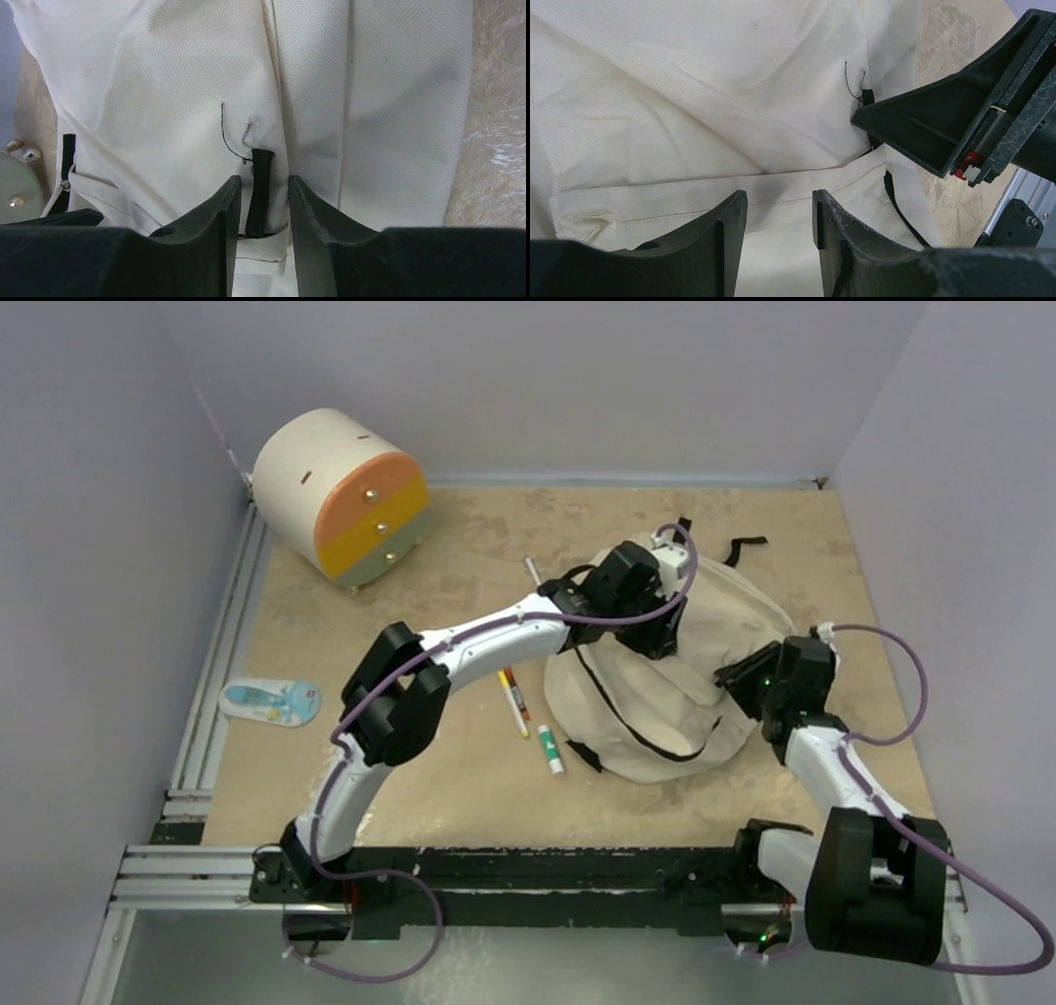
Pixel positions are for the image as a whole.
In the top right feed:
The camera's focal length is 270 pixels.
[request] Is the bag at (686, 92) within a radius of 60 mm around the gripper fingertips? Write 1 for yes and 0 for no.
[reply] 0
